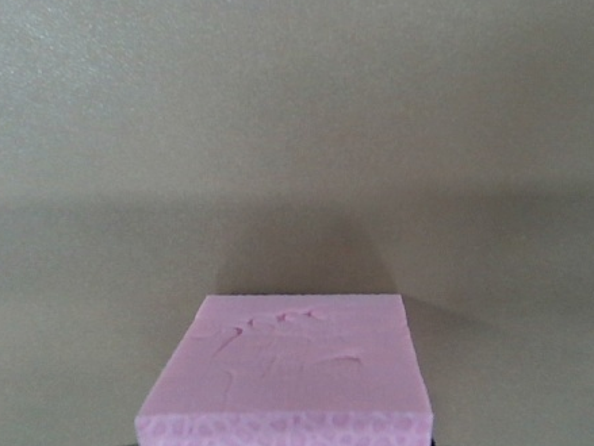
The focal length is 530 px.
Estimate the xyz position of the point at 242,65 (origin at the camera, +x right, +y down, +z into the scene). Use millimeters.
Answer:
(-15, -45, 151)

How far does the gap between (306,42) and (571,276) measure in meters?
0.104

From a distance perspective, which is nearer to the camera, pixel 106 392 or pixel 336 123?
pixel 336 123

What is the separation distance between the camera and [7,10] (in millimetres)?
156

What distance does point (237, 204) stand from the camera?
15.9 centimetres

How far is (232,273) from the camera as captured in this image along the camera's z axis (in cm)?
16.3

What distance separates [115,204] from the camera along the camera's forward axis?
0.163 metres

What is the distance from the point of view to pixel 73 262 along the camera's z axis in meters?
0.168

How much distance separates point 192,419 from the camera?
0.106 m

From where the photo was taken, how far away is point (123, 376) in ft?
0.567

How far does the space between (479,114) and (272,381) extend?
0.304 feet

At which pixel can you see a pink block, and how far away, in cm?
(287, 376), 11.7 cm

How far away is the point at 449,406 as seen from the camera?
6.43 inches

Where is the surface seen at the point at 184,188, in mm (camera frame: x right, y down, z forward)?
(-33, -10, 160)

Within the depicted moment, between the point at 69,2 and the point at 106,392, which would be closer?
the point at 69,2

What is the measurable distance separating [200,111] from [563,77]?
103 mm

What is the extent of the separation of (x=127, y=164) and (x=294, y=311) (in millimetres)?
66
